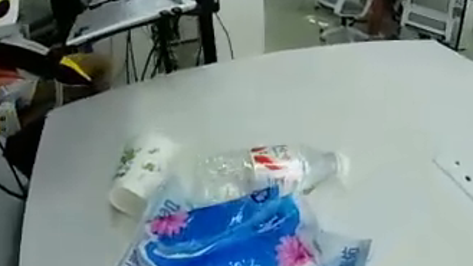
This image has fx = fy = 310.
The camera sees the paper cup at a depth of 0.327 metres.
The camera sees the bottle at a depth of 0.312 metres.
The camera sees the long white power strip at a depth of 0.346 metres.
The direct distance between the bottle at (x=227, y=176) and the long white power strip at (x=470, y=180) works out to 0.348 metres.
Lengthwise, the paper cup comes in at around 0.099 metres.
